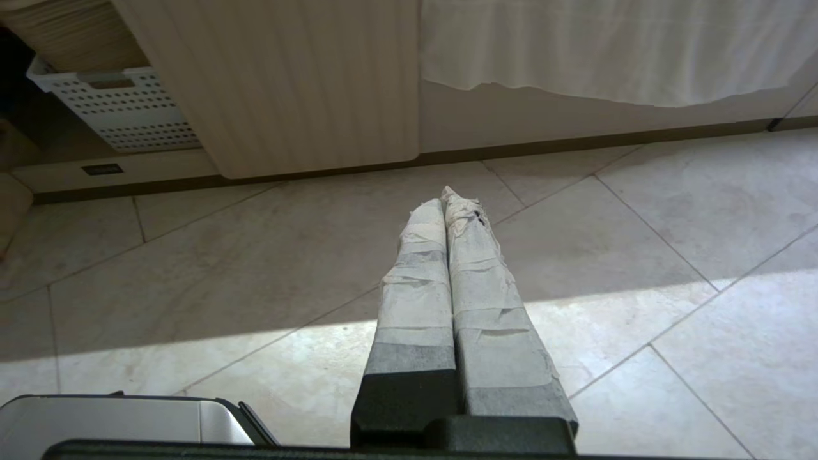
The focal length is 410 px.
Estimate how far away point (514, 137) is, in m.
0.885
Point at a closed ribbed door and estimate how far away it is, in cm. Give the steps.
Location: (288, 82)
Endpoints: (167, 89), (418, 89)
Size in pixels = 418 - 167 = 251 px
Physical size ~ 41.8 cm
Depth = focal length * physical size / size in pixels = 410 * 41.8 / 251 = 68.3 cm
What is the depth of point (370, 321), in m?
0.753
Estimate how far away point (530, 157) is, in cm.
94.6
